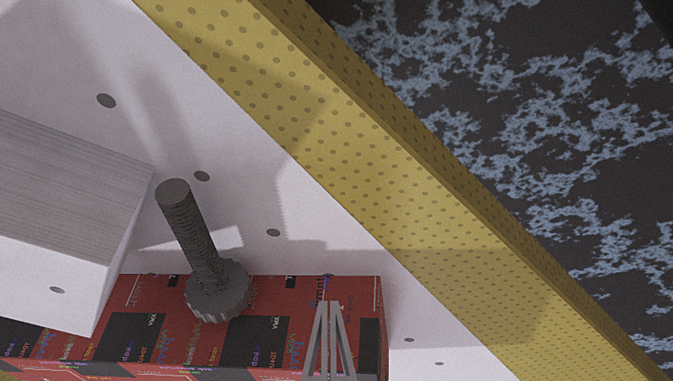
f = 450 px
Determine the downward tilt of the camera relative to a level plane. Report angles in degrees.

~40 degrees

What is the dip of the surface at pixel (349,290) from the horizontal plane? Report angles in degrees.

~90 degrees

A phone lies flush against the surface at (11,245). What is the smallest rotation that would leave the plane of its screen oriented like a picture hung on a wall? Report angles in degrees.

~90 degrees

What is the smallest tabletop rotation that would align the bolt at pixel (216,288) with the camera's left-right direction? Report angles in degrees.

~88 degrees

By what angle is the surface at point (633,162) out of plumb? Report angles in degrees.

~90 degrees

